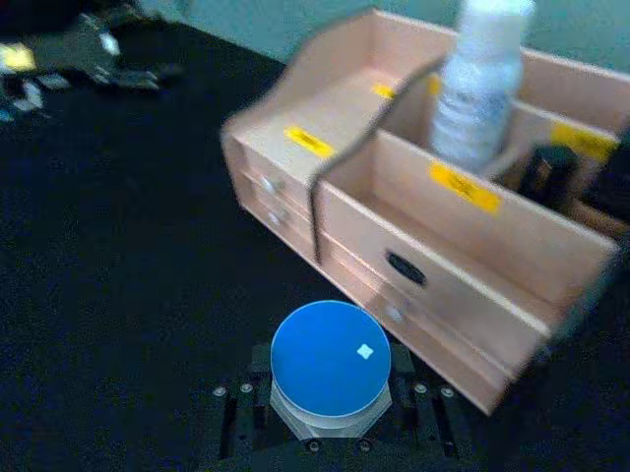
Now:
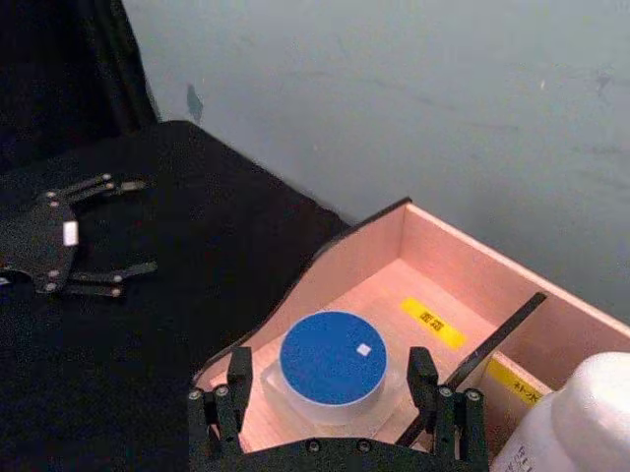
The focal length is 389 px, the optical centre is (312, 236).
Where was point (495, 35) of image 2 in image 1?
out of view
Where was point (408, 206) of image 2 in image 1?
[374, 11]
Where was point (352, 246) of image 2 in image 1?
[334, 40]
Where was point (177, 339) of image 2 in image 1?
[198, 162]
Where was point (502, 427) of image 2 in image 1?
hidden
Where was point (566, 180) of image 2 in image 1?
out of view
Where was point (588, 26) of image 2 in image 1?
out of view
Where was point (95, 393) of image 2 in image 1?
[139, 196]
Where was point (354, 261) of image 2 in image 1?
[336, 56]
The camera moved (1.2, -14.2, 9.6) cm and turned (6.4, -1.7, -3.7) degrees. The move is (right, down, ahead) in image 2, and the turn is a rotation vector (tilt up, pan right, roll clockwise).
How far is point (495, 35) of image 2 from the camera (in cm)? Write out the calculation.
Same point in image 1: out of view, so can't triangulate
Estimated depth ~ 25.9 cm
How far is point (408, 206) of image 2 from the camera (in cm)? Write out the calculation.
Same point in image 1: (374, 11)
Lens distortion: small
With the camera's turn undone = (374, 11) rotated by (-6.4, 1.7, 3.7) degrees = (395, 69)
Disparity in y = 69 - 206 = -137 px
Pixels from centre = 69 - 236 = -167 px
Depth = (focal length * move down - pixels from centre * move ahead) / disparity = (389 * (-14.2) - (-167) * 9.6) / (-137) = (-5523.8 - (-1603.2)) / (-137) = -3920.6 / (-137) = 28.6 cm
